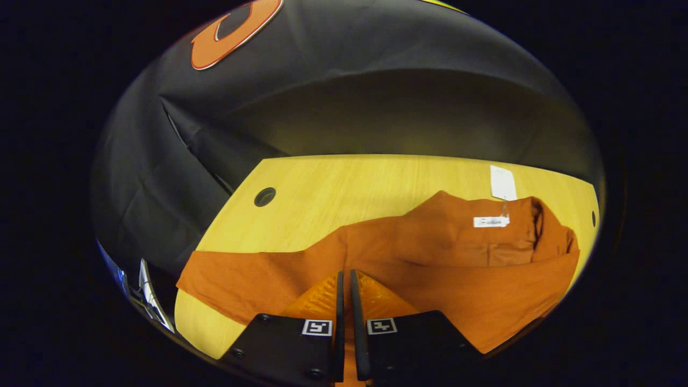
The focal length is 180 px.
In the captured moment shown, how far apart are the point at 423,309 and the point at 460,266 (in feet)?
0.224

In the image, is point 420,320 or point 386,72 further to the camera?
point 386,72

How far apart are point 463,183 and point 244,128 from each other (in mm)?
457

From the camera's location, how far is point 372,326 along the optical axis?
63 millimetres

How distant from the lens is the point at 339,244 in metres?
0.215

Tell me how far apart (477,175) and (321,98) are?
0.296 metres

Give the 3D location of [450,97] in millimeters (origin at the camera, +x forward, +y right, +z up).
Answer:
(167, 147, 158)

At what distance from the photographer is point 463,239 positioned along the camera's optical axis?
168mm

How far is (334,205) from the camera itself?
0.269 metres

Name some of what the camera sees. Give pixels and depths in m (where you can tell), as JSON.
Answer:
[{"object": "orange garment", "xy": [441, 252], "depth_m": 0.167}, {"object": "wooden table", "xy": [350, 188], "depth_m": 0.285}, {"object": "white paper tag", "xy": [503, 183]}]

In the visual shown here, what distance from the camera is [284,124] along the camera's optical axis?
0.294 metres

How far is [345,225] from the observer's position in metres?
0.232

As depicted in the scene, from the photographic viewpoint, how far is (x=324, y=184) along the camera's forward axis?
1.011 ft

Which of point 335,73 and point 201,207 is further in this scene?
point 201,207

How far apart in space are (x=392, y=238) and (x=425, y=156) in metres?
0.196

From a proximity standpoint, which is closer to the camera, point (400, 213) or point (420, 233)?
point (420, 233)

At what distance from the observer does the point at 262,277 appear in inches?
8.11

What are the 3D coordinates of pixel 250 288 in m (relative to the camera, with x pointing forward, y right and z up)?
(0.195, -0.139, -0.151)
